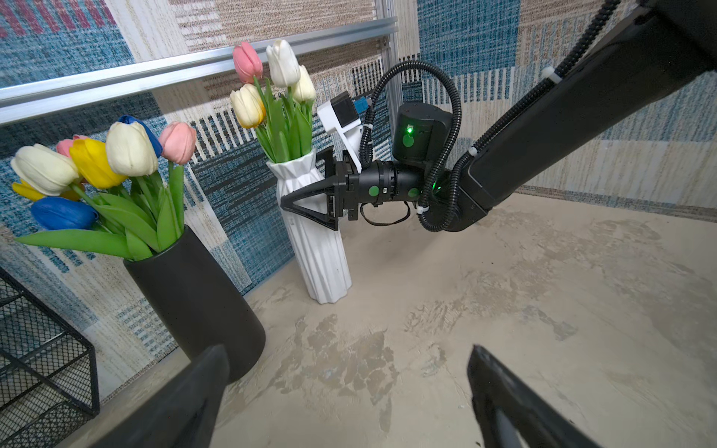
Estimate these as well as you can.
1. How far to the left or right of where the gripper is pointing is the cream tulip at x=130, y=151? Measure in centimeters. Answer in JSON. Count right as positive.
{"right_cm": -18.0}
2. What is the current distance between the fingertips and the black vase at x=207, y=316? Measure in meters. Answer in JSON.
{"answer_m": 0.288}
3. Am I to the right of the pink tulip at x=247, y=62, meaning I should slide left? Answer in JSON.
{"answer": true}
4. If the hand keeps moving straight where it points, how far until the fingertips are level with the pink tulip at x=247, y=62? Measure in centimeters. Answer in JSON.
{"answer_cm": 28.2}
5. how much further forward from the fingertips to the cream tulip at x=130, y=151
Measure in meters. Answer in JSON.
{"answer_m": 0.156}
